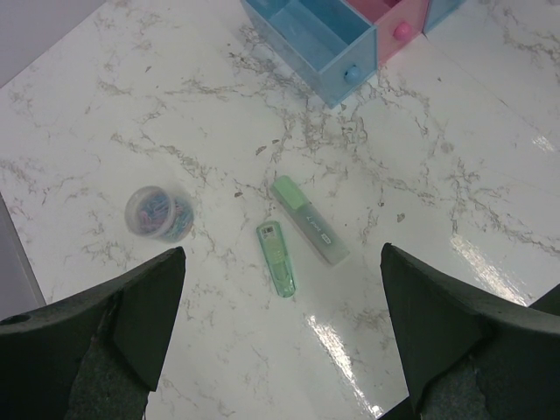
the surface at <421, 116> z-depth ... 39 cm
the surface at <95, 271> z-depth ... 44 cm
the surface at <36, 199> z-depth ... 49 cm
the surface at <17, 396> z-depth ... 6 cm
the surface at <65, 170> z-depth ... 49 cm
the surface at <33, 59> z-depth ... 56 cm
